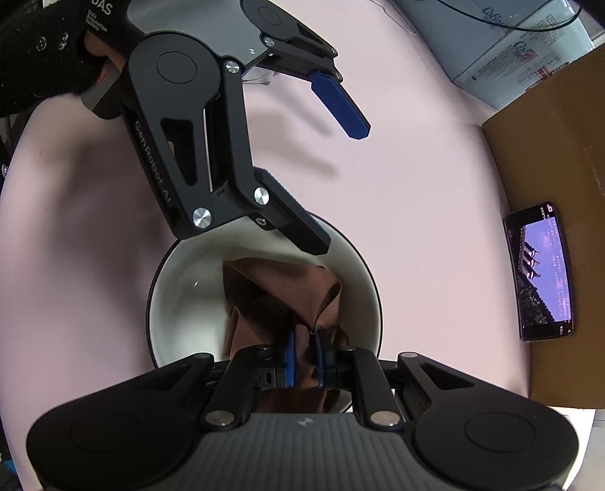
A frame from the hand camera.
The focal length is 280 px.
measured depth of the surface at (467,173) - 33.2cm
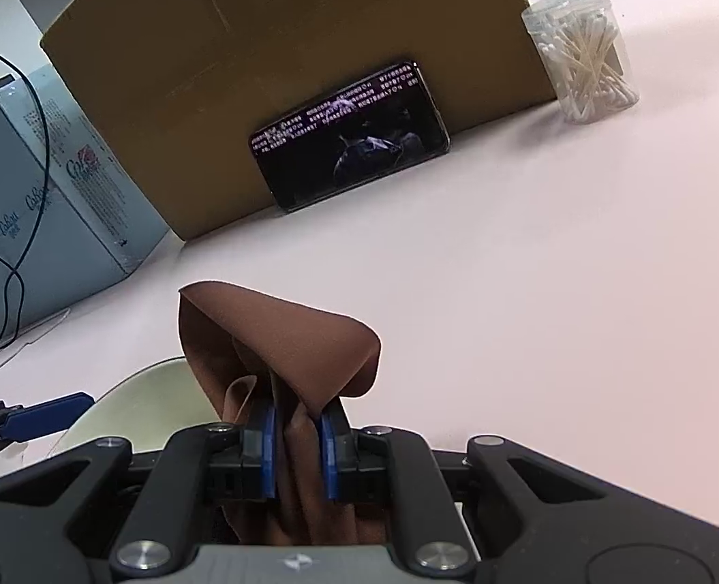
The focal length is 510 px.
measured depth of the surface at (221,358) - 13.4cm
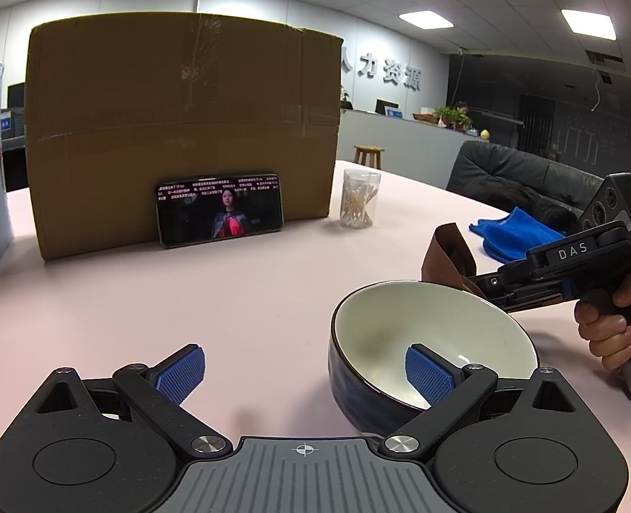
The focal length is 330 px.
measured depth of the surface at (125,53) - 26.8cm
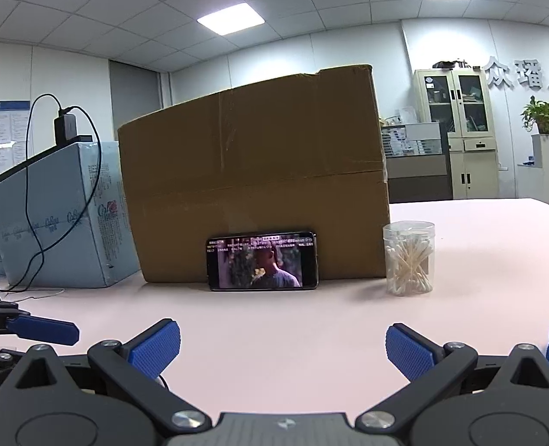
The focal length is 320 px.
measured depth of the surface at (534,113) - 193.4cm
